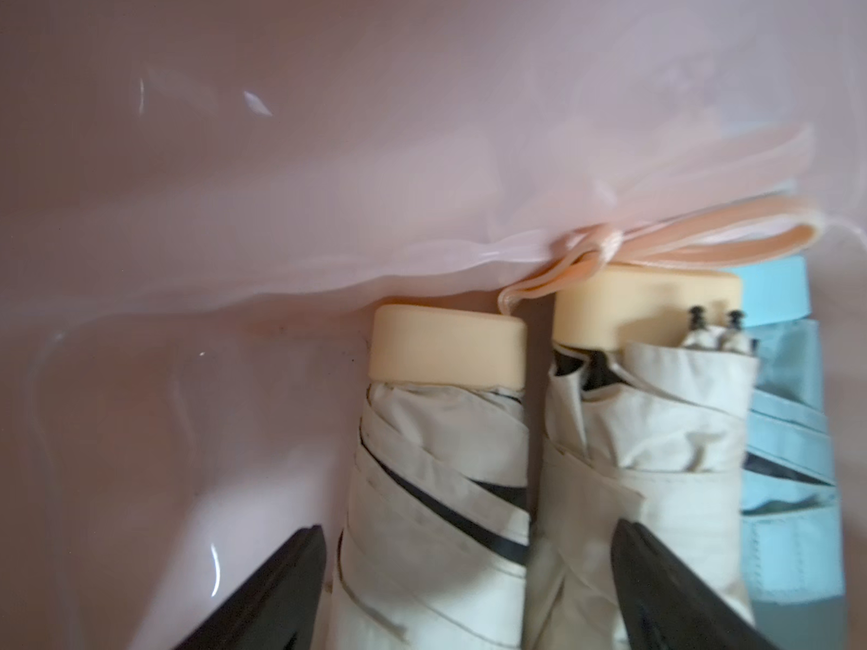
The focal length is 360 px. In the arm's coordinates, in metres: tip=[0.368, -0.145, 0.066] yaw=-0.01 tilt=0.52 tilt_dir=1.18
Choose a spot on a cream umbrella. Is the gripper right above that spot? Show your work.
Cream umbrella: at (444, 466)
Going straight down, the gripper lands at: (463, 522)
Gap right in the picture ~ -0.005 m
Gap up in the picture ~ 0.014 m
Picture right, in the arm's axes = (cos(yaw), sin(yaw)) = (cos(-0.01), sin(-0.01)) = (1.000, -0.010)
Picture up, in the arm's axes = (-sin(yaw), cos(yaw)) = (0.010, 1.000)
Move = gap right * picture right + gap up * picture up = -0.005 * (1.000, -0.010) + 0.014 * (0.010, 1.000) = (-0.005, 0.014) m
New position = tip + move = (0.368, -0.145) + (-0.005, 0.014) = (0.363, -0.131) m
Length of the move = sqrt((-0.005)**2 + 0.014**2) = 0.015 m
Lined up (within 0.02 m)? 0.015 < 0.02, so yes
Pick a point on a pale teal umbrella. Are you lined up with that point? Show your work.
Pale teal umbrella: at (785, 478)
Going straight down, the gripper lands at: (463, 522)
Gap right in the picture ~ 0.117 m
Gap up in the picture ~ 0.002 m
Picture right, in the arm's axes = (cos(yaw), sin(yaw)) = (cos(-0.01), sin(-0.01)) = (1.000, -0.010)
Picture up, in the arm's axes = (-sin(yaw), cos(yaw)) = (0.010, 1.000)
Move = gap right * picture right + gap up * picture up = 0.117 * (1.000, -0.010) + 0.002 * (0.010, 1.000) = (0.117, 0.001) m
New position = tip + move = (0.368, -0.145) + (0.117, 0.001) = (0.485, -0.144) m
Length of the move = sqrt(0.117**2 + 0.001**2) = 0.117 m
Lined up (within 0.02 m)? 0.117 >= 0.02, so no
